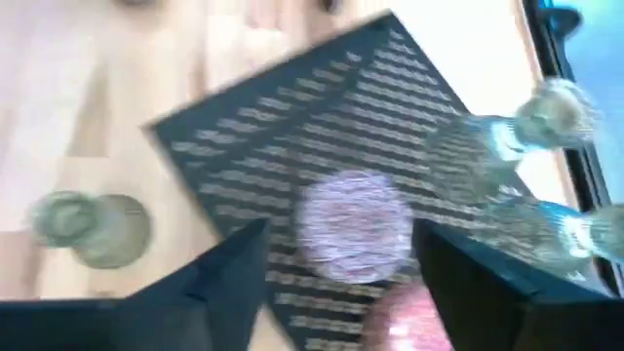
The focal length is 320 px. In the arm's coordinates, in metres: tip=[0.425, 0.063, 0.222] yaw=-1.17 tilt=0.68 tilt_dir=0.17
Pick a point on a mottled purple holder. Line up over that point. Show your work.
Mottled purple holder: pixel (353, 219)
Spot straight below the gripper: (320, 245)
Offset right in the image ≈ 0.018 m
Offset up in the image ≈ 0.013 m
Image right, in the arm's axes = (cos(yaw), sin(yaw)) = (cos(-1.17), sin(-1.17)) = (0.390, -0.921)
Image up, in the arm's axes = (-sin(yaw), cos(yaw)) = (0.921, 0.390)
Move = offset right * image right + offset up * image up = 0.018 * (0.390, -0.921) + 0.013 * (0.921, 0.390) = (0.019, -0.012) m
Target = tip + move = (0.425, 0.063) + (0.019, -0.012) = (0.444, 0.051) m
Distance to move = sqrt(0.019^2 + (-0.012)^2) = 0.022 m
Lined up to begin with (within 0.02 m)? 0.022 >= 0.02, so no
